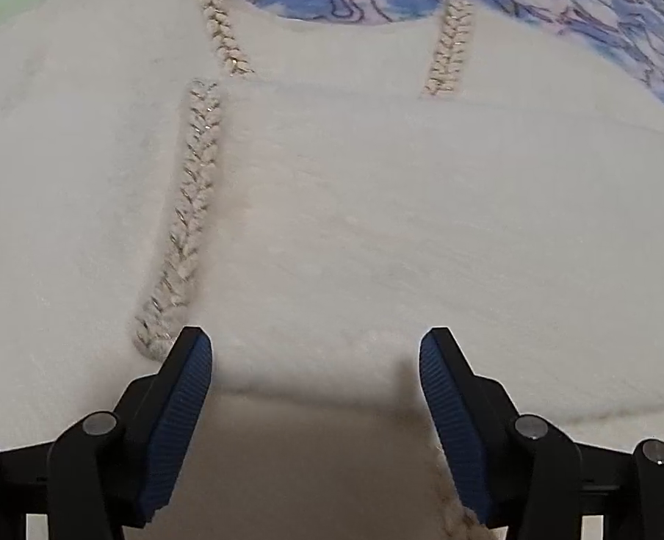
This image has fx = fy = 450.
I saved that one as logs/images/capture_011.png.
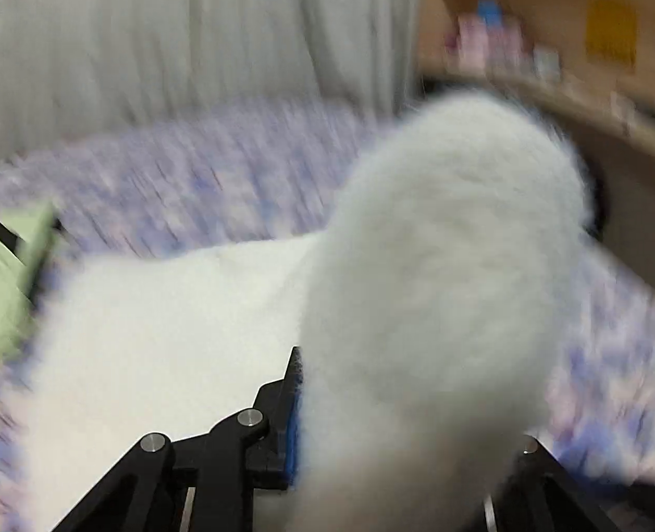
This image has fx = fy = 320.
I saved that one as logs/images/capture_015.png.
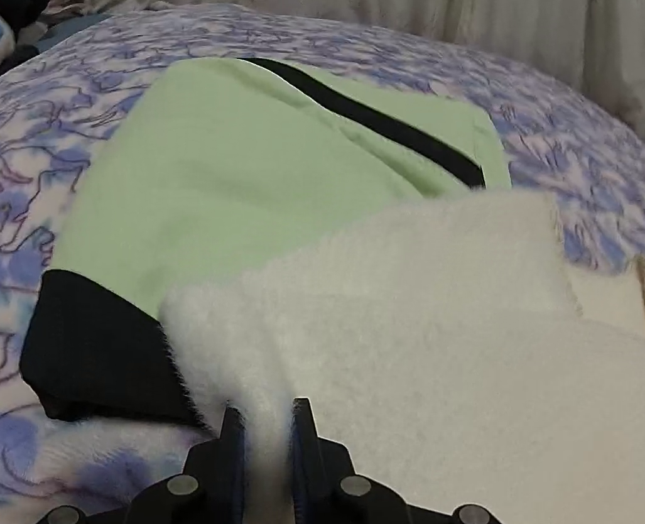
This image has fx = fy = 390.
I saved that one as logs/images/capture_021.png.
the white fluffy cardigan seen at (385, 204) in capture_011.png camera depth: 187mm
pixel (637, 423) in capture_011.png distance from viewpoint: 151mm
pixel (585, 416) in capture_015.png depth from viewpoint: 182mm
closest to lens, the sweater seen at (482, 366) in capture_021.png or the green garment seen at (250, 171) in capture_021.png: The sweater
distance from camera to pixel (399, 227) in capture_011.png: 183mm
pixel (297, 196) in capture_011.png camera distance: 181mm
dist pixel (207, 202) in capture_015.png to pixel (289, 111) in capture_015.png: 638mm
